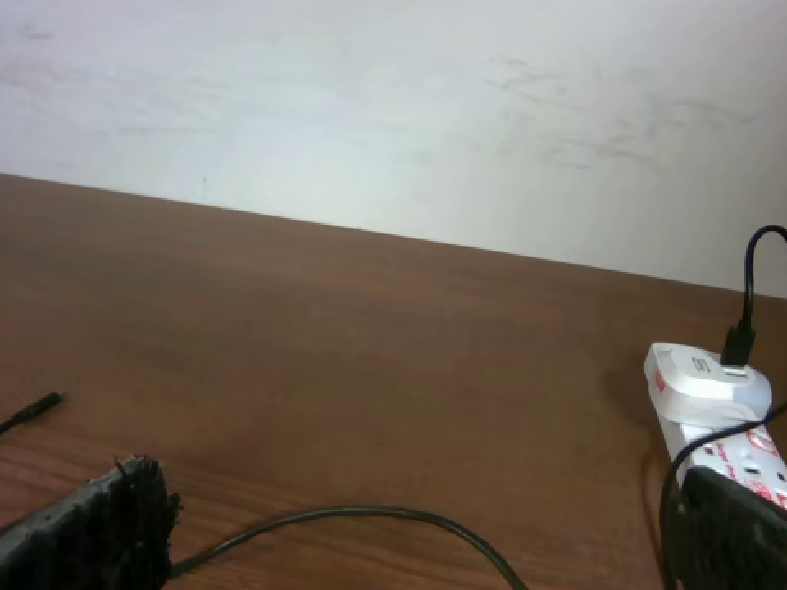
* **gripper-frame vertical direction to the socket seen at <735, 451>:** down
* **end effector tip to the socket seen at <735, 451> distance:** 31.2 centimeters
